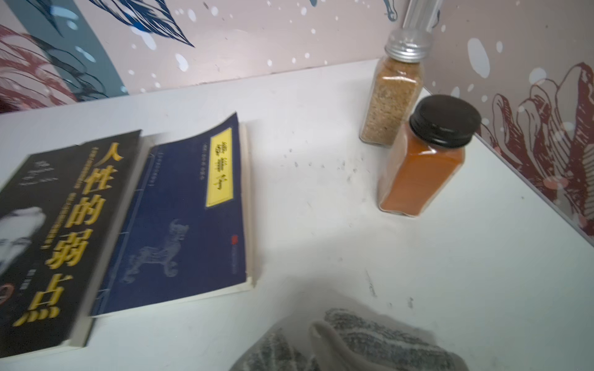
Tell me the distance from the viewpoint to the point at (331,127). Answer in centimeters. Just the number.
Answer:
30.9
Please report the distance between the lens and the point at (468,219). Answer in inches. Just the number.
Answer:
8.5
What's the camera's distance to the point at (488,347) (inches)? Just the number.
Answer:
6.2
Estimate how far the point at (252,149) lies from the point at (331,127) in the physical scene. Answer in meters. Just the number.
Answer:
0.120
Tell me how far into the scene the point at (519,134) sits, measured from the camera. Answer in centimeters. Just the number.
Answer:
29.7
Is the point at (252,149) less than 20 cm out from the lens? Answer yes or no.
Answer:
No
